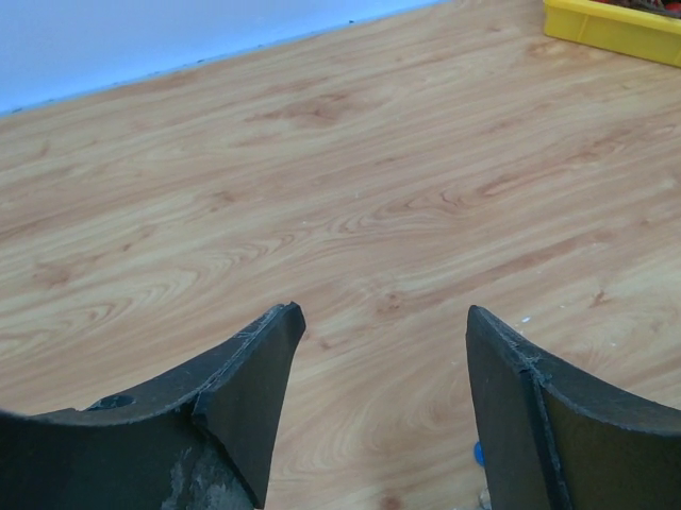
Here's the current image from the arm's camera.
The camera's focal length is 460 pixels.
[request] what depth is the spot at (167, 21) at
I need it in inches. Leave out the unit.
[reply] 25
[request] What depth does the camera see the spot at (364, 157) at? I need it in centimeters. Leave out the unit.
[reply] 53
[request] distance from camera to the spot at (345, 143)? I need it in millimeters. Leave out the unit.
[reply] 547
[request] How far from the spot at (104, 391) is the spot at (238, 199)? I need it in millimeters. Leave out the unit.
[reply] 228
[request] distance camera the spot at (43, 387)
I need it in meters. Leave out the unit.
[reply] 0.43
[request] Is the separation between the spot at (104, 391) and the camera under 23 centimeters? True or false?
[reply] False.
